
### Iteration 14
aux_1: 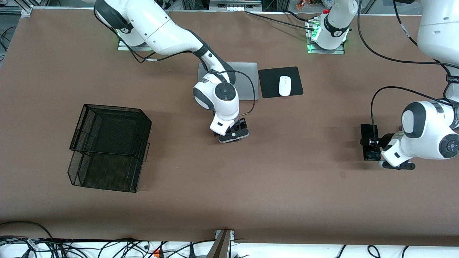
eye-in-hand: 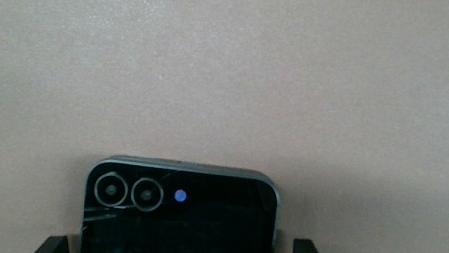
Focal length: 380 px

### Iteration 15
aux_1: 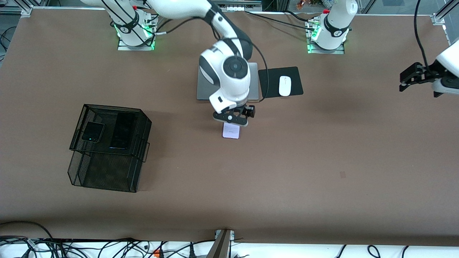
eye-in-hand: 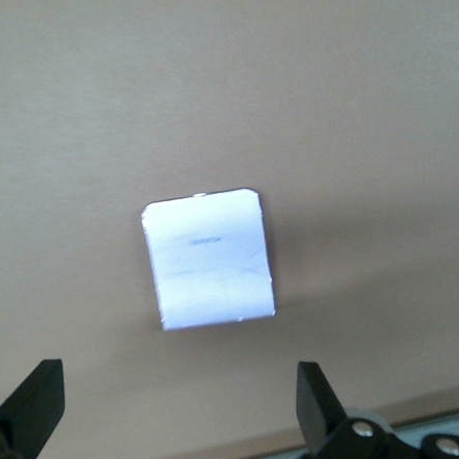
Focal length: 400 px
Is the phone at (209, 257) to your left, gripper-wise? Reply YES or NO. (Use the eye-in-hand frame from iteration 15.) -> NO
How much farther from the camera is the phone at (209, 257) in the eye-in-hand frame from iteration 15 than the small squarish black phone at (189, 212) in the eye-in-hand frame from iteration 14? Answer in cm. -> 13.3
